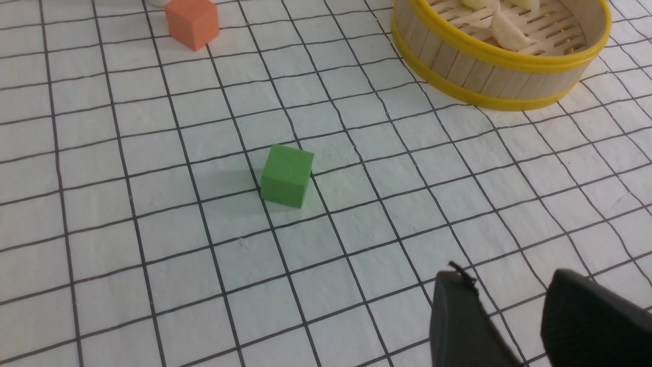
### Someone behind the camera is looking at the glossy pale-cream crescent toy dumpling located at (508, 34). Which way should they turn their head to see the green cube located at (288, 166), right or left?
left

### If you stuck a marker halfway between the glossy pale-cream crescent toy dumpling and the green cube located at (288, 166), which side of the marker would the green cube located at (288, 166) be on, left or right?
left

